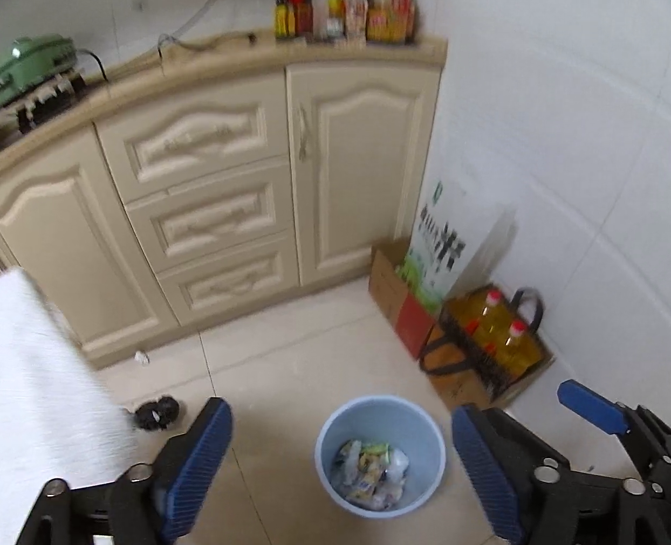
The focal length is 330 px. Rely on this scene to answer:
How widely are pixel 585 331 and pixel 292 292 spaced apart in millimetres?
851

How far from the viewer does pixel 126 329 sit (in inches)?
33.42

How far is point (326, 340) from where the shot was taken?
1.020 m

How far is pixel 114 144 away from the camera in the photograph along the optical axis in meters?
0.533

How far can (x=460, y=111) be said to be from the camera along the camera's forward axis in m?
0.725

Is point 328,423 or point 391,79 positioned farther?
point 391,79

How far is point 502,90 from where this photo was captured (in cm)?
58.6

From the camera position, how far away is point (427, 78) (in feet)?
2.375

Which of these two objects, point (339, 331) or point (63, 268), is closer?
point (63, 268)

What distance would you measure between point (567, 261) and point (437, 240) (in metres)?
0.316

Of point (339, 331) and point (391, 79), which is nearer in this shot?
point (391, 79)

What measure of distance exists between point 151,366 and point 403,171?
96.3cm

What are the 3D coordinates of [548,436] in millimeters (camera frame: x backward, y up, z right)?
(-711, -430, 592)

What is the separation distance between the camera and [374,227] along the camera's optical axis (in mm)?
1027

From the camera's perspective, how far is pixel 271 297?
105.2cm

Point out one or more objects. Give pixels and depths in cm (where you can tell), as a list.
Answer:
- small white scrap [141, 356]: 92.3 cm
- light blue trash bin [430, 478]

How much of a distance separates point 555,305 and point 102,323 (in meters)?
1.168

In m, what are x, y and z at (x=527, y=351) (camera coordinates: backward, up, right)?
(-0.686, -0.173, 0.451)
